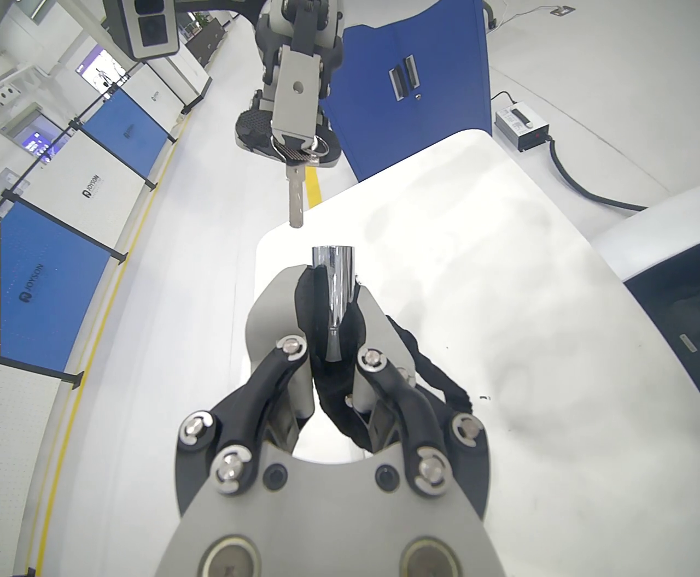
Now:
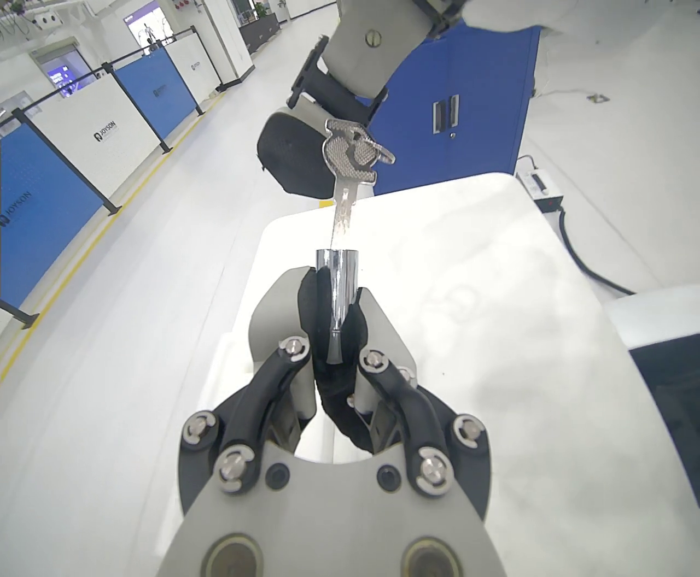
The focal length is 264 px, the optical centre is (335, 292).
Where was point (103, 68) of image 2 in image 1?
[70, 126]
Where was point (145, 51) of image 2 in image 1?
[105, 96]
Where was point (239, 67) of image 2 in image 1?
[197, 83]
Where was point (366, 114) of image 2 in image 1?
moved
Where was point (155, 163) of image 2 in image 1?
[146, 202]
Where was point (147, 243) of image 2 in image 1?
[161, 281]
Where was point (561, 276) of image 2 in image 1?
[546, 222]
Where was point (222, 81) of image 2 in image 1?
[184, 102]
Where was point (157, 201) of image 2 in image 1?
[158, 238]
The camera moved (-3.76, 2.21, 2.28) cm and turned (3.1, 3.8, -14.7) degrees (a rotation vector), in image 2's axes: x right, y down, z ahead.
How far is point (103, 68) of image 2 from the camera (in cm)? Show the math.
Match in image 1: (70, 126)
Lens distortion: too large to triangulate
Estimated depth ≈ 268.2 cm
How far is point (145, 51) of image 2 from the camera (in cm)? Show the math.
Match in image 1: (105, 96)
Lens distortion: too large to triangulate
Estimated depth ≈ 330.3 cm
